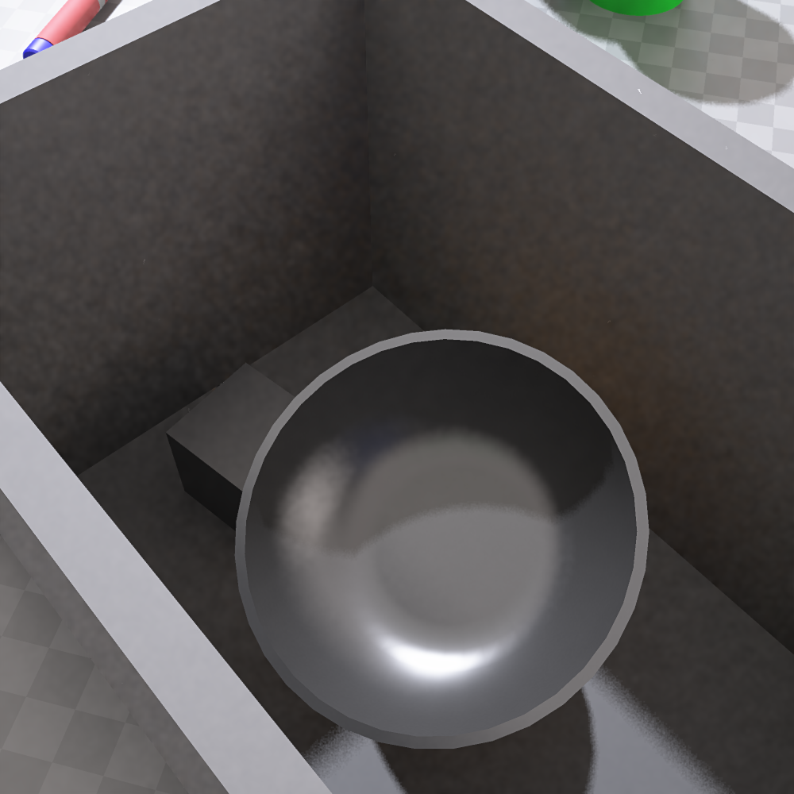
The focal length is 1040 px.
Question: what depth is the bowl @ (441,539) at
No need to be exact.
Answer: 31 centimetres

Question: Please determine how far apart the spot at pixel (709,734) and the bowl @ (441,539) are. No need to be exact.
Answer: 12 centimetres

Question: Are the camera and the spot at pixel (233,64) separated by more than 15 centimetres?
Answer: Yes

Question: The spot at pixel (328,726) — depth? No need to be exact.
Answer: 35 centimetres

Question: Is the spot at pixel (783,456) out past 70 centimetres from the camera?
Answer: No

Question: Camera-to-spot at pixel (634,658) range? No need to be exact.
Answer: 37 centimetres

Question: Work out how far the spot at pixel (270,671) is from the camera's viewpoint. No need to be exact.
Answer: 36 centimetres

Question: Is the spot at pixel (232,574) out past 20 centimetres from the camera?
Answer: Yes

